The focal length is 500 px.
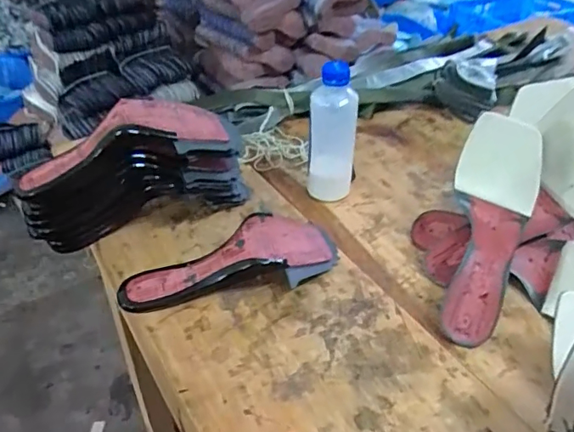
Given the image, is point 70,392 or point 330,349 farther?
point 70,392

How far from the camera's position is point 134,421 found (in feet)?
3.714

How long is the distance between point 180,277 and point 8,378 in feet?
3.090

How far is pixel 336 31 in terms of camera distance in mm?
2071

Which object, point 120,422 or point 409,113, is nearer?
point 409,113

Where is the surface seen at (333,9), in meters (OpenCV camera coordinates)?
(0.182, -0.810, 1.968)

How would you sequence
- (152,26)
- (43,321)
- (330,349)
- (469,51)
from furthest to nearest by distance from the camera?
(152,26) > (43,321) > (469,51) > (330,349)

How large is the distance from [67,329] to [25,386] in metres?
0.171

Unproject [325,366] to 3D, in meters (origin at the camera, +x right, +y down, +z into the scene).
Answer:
(0.036, 0.141, 0.468)

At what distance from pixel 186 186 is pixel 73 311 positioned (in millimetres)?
927

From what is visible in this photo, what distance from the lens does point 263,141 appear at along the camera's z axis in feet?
2.506

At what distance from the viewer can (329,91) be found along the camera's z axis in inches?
22.92

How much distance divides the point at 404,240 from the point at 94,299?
39.33 inches

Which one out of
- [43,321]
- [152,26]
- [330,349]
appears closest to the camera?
[330,349]

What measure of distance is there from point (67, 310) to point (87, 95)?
2.562ft

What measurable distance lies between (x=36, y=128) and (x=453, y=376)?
5.809ft

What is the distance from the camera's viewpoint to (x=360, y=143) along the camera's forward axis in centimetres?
77.2

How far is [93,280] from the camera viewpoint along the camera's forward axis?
1.361m

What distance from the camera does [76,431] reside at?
3.640 ft

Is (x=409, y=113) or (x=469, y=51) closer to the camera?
(x=409, y=113)

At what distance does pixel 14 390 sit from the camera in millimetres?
1172

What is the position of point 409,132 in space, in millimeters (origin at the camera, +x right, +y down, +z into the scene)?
(202, -138, 824)

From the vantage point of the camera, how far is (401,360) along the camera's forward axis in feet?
1.553
